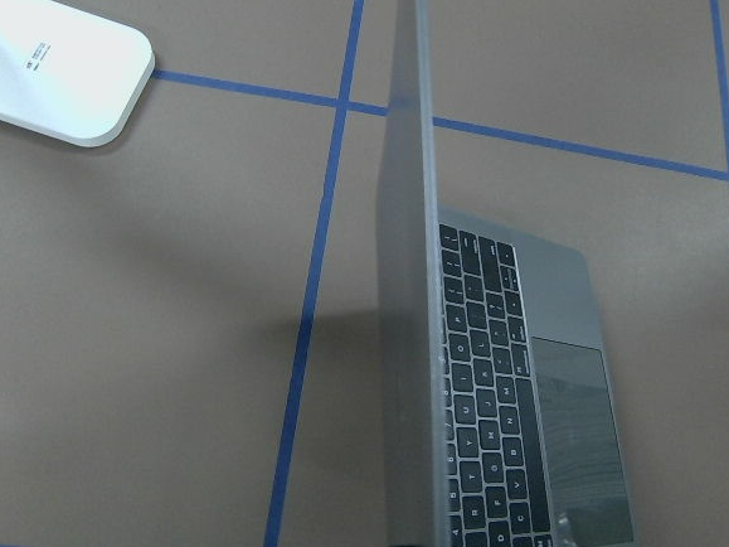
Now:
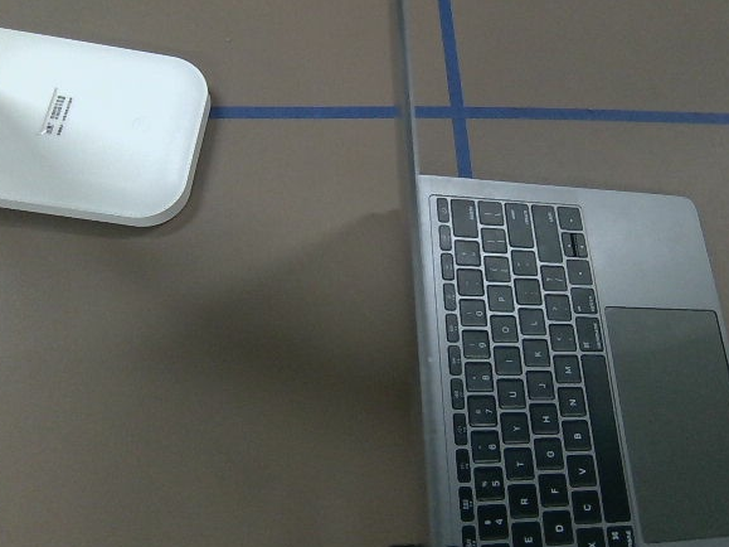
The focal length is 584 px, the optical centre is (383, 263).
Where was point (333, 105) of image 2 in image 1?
[246, 82]
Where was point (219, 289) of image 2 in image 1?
[128, 200]
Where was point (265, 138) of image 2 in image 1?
[188, 98]
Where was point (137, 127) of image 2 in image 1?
[93, 75]
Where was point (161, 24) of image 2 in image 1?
[131, 2]
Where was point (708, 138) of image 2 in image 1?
[539, 155]
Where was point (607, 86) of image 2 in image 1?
[468, 102]
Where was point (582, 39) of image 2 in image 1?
[458, 64]
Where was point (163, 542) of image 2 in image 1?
[47, 361]
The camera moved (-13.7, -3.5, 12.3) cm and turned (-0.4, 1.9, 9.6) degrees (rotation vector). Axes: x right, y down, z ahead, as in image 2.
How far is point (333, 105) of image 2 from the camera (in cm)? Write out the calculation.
Same point in image 1: (246, 82)
Lens distortion: small
Without the rotation = (246, 82) rotated by (0.4, -1.9, -9.6) degrees = (196, 103)
Disparity in x = 196 - 333 = -137 px
Pixels from centre = 196 - 383 = -187 px
Depth = (focal length * move right - pixels from centre * move ahead) / disparity = (584 * (-13.7) - (-187) * 12.3) / (-137) = (-8000.8 - (-2300.1)) / (-137) = -5700.7 / (-137) = 41.6 cm
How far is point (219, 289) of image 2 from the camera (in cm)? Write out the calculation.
Same point in image 1: (128, 200)
Lens distortion: small
Without the rotation = (128, 200) rotated by (0.4, -1.9, -9.6) degrees = (97, 241)
Disparity in x = 97 - 219 = -122 px
Pixels from centre = 97 - 383 = -286 px
Depth = (focal length * move right - pixels from centre * move ahead) / disparity = (584 * (-13.7) - (-286) * 12.3) / (-122) = (-8000.8 - (-3517.8)) / (-122) = -4483 / (-122) = 36.7 cm
